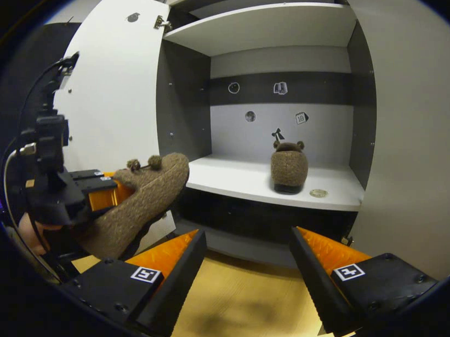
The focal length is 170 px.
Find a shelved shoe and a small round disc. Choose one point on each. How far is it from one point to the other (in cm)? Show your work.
Shelved shoe: at (289, 166), depth ≈ 29.9 cm
Small round disc: at (318, 192), depth ≈ 31.6 cm
Difference in the image plane ≈ 9.0 cm
Depth difference = 31.6 - 29.9 = 1.7 cm
Straight-line distance = √(difference in the image plane² + depth difference²) = √(9.0² + 1.7²) = 9.2 cm
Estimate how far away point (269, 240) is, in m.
0.420
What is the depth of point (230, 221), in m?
0.518
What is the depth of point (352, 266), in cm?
6.2
